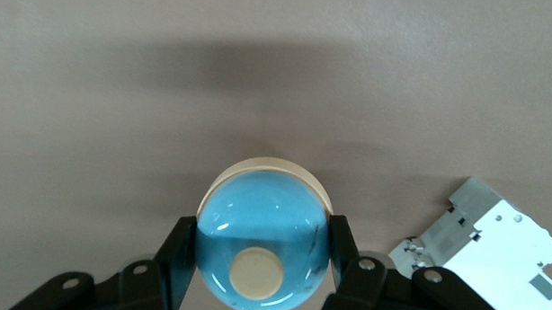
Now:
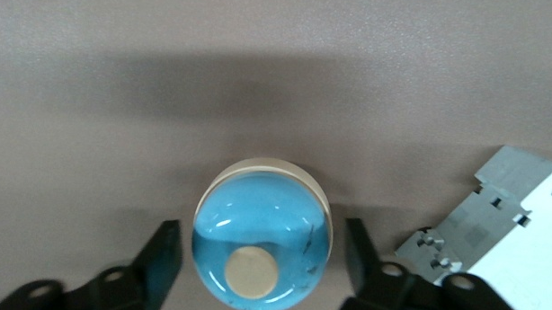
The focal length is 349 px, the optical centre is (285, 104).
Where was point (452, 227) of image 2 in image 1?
[430, 238]
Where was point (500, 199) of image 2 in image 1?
[464, 219]
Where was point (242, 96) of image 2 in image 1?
[272, 139]
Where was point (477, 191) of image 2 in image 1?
[450, 211]
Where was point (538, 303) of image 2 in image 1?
[486, 294]
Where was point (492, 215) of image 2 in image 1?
[457, 230]
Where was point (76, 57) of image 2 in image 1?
[147, 108]
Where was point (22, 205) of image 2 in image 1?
[108, 216]
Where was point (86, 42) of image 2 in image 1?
[155, 98]
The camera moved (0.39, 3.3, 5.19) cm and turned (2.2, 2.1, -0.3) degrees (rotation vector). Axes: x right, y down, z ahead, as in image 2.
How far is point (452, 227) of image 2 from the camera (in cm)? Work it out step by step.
Match in image 1: (430, 238)
Lens distortion: small
Without the rotation = (430, 238) rotated by (-2.2, -2.1, 0.3) degrees = (417, 252)
Shift in x = 417 - 452 = -35 px
Pixels from centre = 417 - 285 = 132 px
Depth = (focal length × move right - pixels from centre × move ahead) / shift = (349 × 0.39 - 132 × 5.19) / (-35) = (136.11 - 685.08) / (-35) = -548.97 / (-35) = 15.7 cm
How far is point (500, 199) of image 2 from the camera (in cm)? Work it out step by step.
Match in image 1: (464, 219)
Lens distortion: small
Without the rotation = (464, 219) rotated by (-2.2, -2.1, 0.3) degrees = (450, 233)
Shift in x = 450 - 500 = -50 px
Pixels from centre = 450 - 285 = 165 px
Depth = (focal length × move right - pixels from centre × move ahead) / shift = (349 × 0.39 - 165 × 5.19) / (-50) = (136.11 - 856.35) / (-50) = -720.24 / (-50) = 14.4 cm
